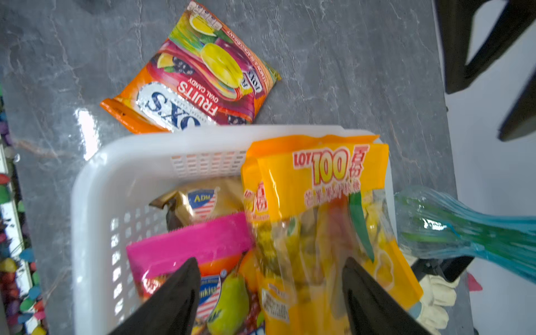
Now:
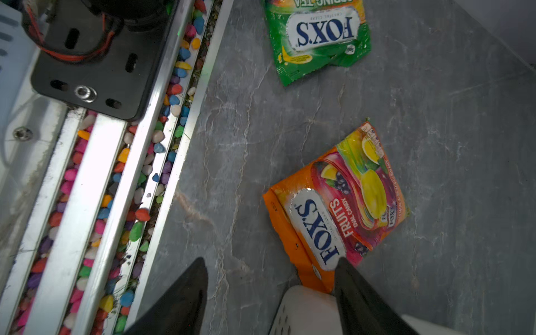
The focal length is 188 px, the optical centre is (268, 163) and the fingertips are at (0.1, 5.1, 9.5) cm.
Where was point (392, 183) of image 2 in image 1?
[242, 50]
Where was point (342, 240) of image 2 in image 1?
[211, 119]
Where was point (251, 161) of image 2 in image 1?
[87, 84]
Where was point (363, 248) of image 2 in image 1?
[238, 119]
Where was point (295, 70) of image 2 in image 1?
out of view
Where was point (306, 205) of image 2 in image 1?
[154, 99]
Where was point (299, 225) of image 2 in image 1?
[159, 121]
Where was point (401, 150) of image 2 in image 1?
[257, 24]
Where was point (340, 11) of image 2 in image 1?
out of view
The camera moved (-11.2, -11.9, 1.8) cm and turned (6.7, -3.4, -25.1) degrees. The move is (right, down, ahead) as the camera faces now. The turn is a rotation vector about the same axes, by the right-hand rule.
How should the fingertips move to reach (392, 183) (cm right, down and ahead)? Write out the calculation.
In image 1: (242, 50)
Lens distortion: small, but non-square pixels can throw off triangulation
Estimated depth ~ 21.9 cm
Right of the camera ~ 14.5 cm
Down from the camera ~ 2.1 cm
Offset = (right, down, depth) - fingertips = (14.5, 2.1, 21.9) - (0.1, 5.1, 9.5) = (14.4, -3.0, 12.4) cm
Between the fingers? no
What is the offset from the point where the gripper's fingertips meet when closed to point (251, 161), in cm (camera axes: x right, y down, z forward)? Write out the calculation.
In image 1: (87, 84)
Lens distortion: small
Corrected for the turn = (87, 84) rotated by (-6.7, 3.4, 25.1) degrees = (157, 52)
Disparity in y = 52 - 161 = -109 px
Pixels from centre = 52 - 163 = -111 px
Depth = (focal length * move down - pixels from centre * move ahead) / disparity = (188 * (-11.9) - (-111) * 1.8) / (-109) = (-2237.2 - (-199.8)) / (-109) = -2037.4 / (-109) = 18.7 cm
Right of the camera = (x - centre x) * depth / focal length = (251 - 268) * 18.7 / 188 = -1.7 cm
Down from the camera = (y - centre y) * depth / focal length = (161 - 163) * 18.7 / 188 = -0.2 cm
Offset = (right, down, depth) - fingertips = (-1.7, -0.2, 18.7) - (0.1, 5.1, 9.5) = (-1.8, -5.3, 9.2) cm
Between the fingers? no
